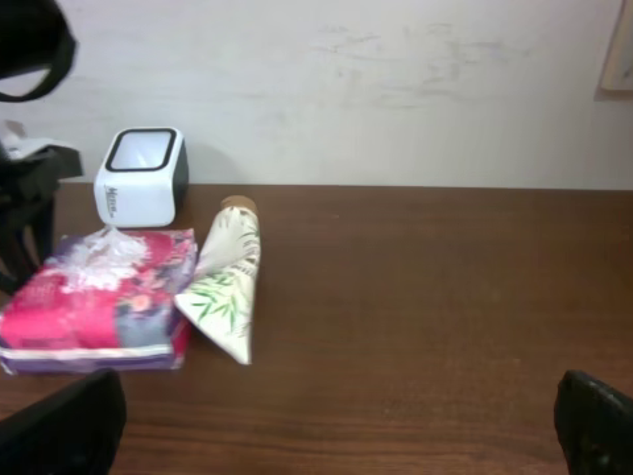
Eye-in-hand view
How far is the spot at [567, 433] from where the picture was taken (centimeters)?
Roughly 8.7 cm from the viewpoint.
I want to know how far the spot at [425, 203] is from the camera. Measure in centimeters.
The spot at [425, 203] sits about 57.1 cm away.
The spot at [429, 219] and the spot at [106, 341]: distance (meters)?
I get 0.383 m.
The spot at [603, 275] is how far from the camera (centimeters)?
Depth: 42.2 cm.
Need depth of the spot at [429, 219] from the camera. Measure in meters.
About 0.532 m.
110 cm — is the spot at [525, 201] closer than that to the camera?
yep
